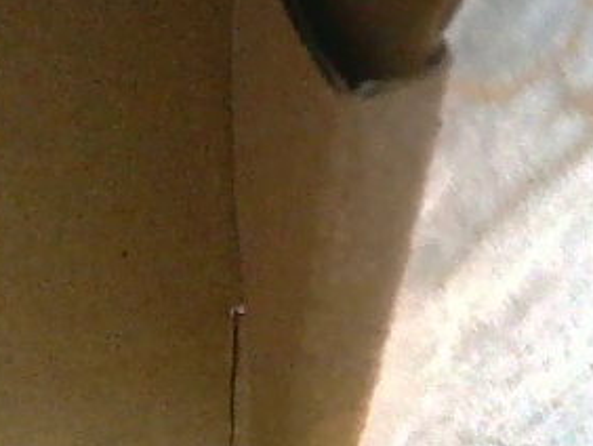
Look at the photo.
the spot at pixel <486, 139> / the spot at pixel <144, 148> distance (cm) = 4.1
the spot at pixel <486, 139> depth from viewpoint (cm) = 9.8
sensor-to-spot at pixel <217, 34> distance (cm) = 7.7
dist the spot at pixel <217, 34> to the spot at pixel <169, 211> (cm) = 2.1
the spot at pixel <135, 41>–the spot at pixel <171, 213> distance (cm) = 2.0
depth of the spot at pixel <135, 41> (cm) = 7.6
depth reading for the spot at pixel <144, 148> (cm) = 8.2
